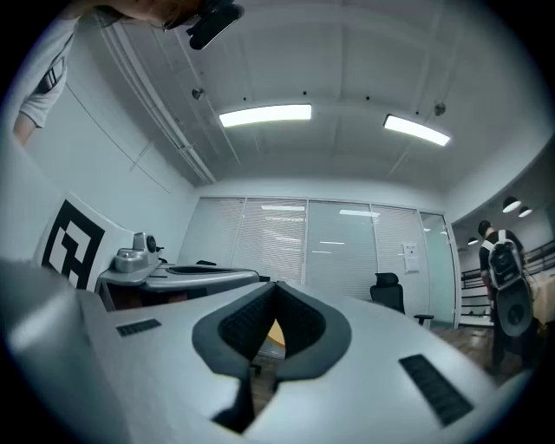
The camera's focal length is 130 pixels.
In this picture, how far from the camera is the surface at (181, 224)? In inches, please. around 86 in
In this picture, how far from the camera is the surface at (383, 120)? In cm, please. around 165 cm
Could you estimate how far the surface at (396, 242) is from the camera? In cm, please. around 164 cm
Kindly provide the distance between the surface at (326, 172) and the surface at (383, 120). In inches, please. around 59 in
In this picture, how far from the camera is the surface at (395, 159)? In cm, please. around 224 cm
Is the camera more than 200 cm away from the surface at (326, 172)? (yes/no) yes
